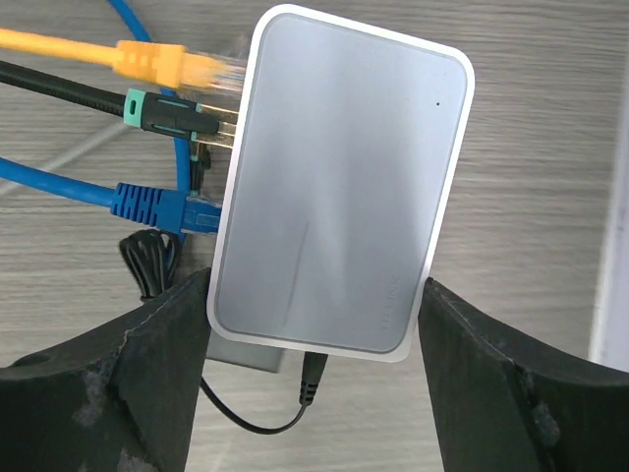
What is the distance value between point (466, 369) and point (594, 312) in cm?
22.2

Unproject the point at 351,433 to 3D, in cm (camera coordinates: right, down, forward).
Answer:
(2.3, 12.2, 26.0)

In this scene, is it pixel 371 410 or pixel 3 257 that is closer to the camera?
pixel 3 257

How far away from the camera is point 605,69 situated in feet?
0.798

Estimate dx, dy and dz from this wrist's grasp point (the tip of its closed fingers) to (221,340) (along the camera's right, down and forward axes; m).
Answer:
(-0.053, 0.041, 0.090)

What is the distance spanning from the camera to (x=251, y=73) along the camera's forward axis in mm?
124

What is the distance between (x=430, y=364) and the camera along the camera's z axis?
0.134 metres

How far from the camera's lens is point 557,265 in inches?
10.20

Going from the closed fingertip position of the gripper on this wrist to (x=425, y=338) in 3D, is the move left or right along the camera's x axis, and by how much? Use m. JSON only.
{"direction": "right", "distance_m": 0.036}

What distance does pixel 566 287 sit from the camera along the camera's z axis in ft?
0.862

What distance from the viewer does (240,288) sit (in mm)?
135

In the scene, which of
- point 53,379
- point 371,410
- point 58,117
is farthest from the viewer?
point 371,410

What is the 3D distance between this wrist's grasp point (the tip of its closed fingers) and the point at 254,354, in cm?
11.2

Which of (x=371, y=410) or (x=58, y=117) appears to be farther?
(x=371, y=410)

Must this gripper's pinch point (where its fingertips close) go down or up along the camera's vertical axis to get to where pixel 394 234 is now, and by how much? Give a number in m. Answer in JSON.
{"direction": "up", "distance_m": 0.018}

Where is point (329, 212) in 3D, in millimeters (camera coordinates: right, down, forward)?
(5, -7, 135)

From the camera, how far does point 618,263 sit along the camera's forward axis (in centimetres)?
26.6

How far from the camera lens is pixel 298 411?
253 mm

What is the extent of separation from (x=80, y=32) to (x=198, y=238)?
4.51 inches

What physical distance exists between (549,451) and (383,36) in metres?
0.114

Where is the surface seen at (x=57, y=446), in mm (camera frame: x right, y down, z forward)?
(-38, 31, 63)

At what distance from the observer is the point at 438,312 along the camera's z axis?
12.5cm

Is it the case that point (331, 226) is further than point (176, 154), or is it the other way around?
point (176, 154)

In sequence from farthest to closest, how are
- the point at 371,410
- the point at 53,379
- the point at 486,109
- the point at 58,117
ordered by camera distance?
the point at 371,410
the point at 486,109
the point at 58,117
the point at 53,379

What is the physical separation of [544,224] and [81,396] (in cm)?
25.9

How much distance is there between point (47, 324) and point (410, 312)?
0.195 metres

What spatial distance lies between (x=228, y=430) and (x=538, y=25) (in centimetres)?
29.3
